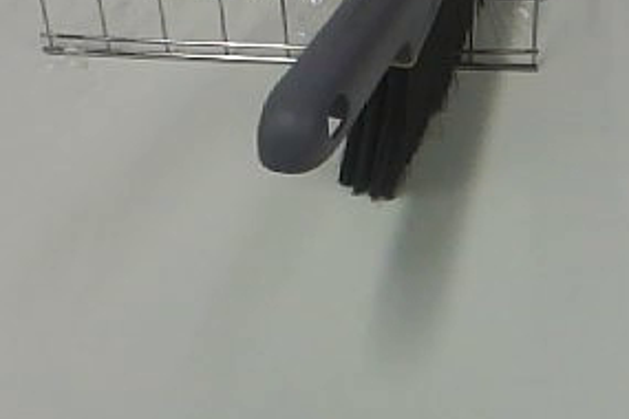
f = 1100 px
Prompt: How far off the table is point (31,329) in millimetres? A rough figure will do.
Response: Roughly 0 mm

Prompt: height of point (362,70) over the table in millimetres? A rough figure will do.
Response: Roughly 119 mm

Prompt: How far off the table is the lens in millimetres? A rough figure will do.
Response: Roughly 366 mm

